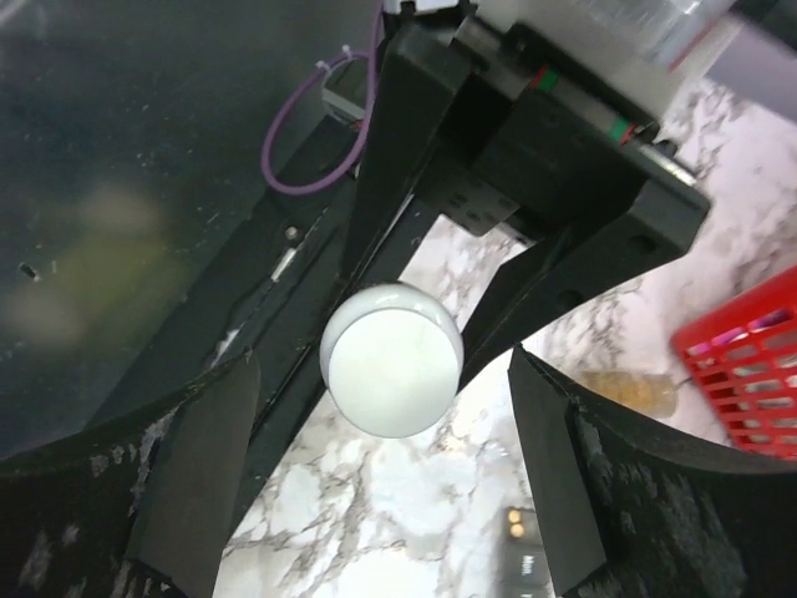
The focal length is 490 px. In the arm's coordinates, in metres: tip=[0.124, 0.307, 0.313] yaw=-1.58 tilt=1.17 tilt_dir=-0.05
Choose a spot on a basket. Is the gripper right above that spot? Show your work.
Basket: pixel (737, 351)
Spot straight below the gripper: (381, 366)
Error right in the image ≈ 0.298 m
Error up in the image ≈ 0.047 m
Image right, in the arm's axes = (cos(yaw), sin(yaw)) = (cos(-1.58), sin(-1.58)) = (-0.009, -1.000)
Image up, in the arm's axes = (-sin(yaw), cos(yaw)) = (1.000, -0.009)
Move = error right × image right + error up × image up = 0.298 × (-0.009, -1.000) + 0.047 × (1.000, -0.009) = (0.044, -0.298) m
Target = tip + move = (0.124, 0.307) + (0.044, -0.298) = (0.168, 0.009) m
Length of the move = √(0.044² + (-0.298)²) = 0.301 m
Lined up (within 0.02 m)? 0.301 ≥ 0.02, so no
